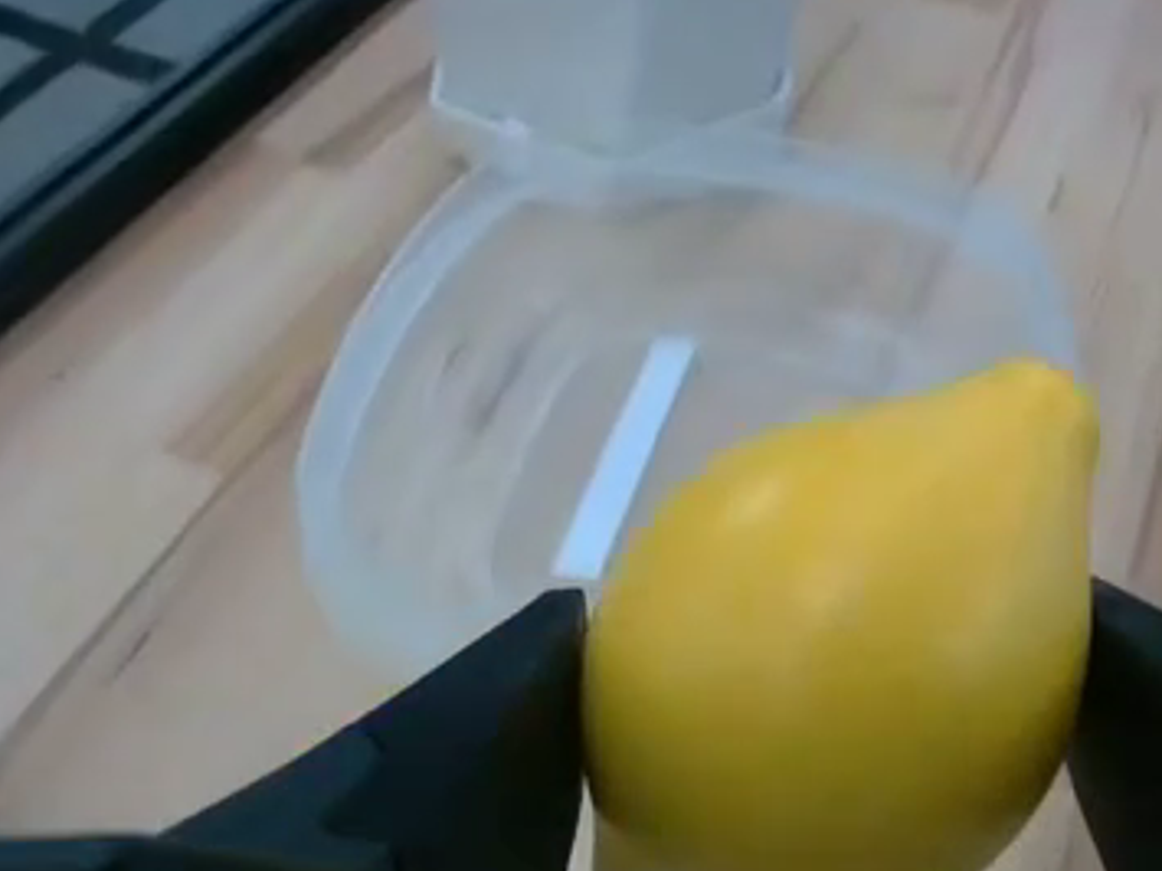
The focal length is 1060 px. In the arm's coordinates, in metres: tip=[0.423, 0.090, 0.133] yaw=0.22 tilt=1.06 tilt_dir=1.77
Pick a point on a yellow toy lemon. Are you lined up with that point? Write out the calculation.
Yellow toy lemon: at (842, 620)
Where the gripper would land, going straight down: (814, 631)
Offset right in the picture ~ -0.001 m
Offset up in the picture ~ -0.013 m
Picture right, in the arm's axes = (cos(yaw), sin(yaw)) = (cos(0.22), sin(0.22)) = (0.976, 0.218)
Picture up, in the arm's axes = (-sin(yaw), cos(yaw)) = (-0.218, 0.976)
Move = offset right * picture right + offset up * picture up = -0.001 * (0.976, 0.218) + (-0.013) * (-0.218, 0.976) = (0.002, -0.013) m
Target = tip + move = (0.423, 0.090) + (0.002, -0.013) = (0.425, 0.077) m
Distance to move = sqrt(0.002**2 + (-0.013)**2) = 0.013 m
Lined up (within 0.02 m)? 0.013 < 0.02, so yes
